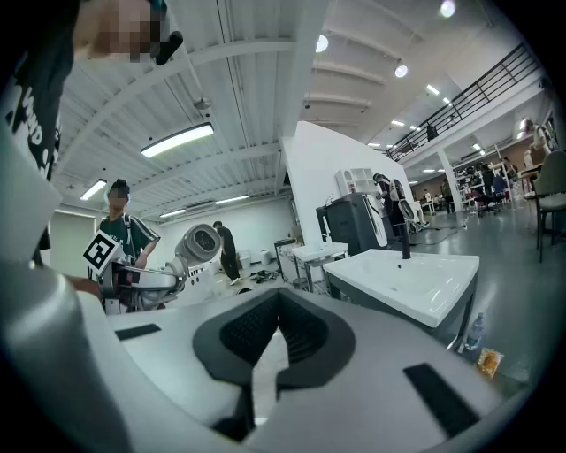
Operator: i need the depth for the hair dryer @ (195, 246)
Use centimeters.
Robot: 21.7
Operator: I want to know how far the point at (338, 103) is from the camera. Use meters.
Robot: 4.876
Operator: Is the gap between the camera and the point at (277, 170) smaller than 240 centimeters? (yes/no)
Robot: no
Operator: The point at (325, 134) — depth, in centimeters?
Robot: 325.9
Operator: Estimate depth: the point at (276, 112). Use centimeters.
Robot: 176.8
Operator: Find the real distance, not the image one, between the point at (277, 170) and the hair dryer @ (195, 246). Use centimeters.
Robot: 361.2
